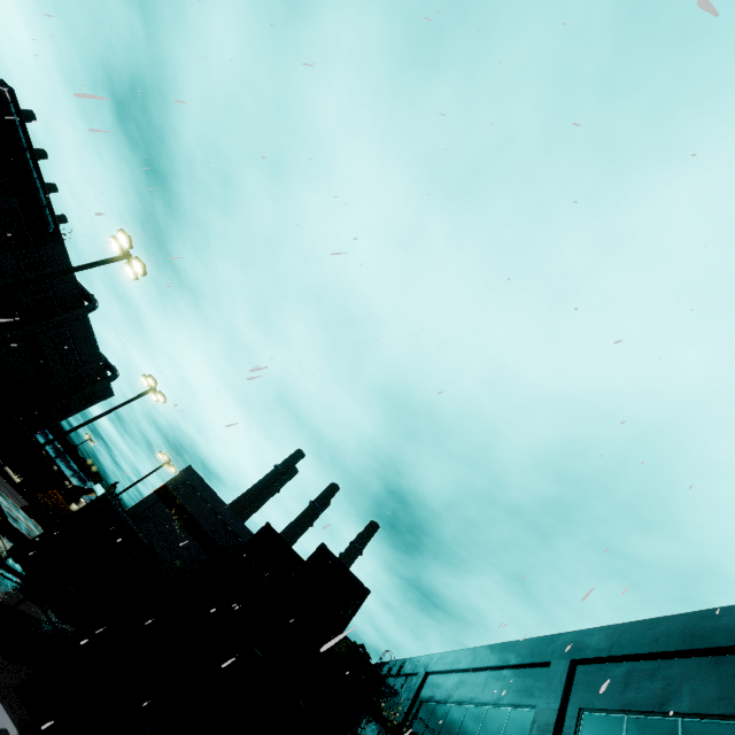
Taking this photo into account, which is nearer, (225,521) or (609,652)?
(609,652)

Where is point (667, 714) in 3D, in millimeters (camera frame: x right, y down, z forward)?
(6889, 7969, 8430)

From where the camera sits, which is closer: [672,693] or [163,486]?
[672,693]

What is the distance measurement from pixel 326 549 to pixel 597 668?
30.1 ft

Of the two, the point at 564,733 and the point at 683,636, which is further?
the point at 564,733

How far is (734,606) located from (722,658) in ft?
3.82

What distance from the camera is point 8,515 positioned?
12859mm

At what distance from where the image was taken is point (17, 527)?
13.1 meters

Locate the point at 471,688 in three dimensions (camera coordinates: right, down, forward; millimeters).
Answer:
(4366, 13484, 15438)

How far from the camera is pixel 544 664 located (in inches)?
498

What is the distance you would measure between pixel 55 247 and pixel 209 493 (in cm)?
3016

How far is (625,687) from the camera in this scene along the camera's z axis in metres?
9.70

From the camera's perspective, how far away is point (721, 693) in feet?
25.6

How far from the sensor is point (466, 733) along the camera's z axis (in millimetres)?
13898

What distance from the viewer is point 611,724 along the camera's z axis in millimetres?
9461

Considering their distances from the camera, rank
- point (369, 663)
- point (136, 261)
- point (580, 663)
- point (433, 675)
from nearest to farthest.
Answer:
point (580, 663)
point (136, 261)
point (433, 675)
point (369, 663)

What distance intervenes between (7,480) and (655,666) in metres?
60.6

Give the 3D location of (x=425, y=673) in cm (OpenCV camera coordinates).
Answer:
(307, 1623, 1948)

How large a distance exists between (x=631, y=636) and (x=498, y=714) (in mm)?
6203

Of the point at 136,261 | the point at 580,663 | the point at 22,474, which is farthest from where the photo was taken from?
the point at 22,474

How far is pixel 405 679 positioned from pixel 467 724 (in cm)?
871

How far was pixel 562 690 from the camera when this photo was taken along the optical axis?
11070 mm

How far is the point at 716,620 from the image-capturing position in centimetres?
872
